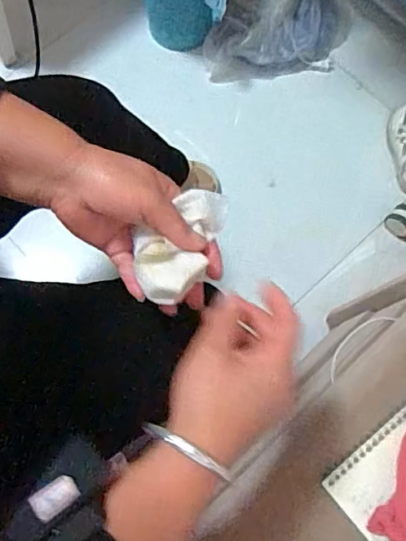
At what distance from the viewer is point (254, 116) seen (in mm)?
1130

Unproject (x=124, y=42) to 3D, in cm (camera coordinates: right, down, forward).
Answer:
(-19.8, -54.7, 119.7)

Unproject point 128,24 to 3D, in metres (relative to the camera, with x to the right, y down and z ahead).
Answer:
(-0.186, -0.583, 1.185)

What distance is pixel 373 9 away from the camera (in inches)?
43.28

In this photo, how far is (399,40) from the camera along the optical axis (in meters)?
1.091

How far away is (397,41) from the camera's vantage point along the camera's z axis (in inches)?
43.16

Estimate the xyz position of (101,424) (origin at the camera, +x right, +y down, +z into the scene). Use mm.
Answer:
(-93, 135, 438)

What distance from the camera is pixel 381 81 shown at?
110.7 cm

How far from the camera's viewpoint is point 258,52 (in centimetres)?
107.7

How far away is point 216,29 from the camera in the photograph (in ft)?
3.475

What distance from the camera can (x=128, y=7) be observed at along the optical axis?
117.5cm

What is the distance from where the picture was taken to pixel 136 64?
1.194m
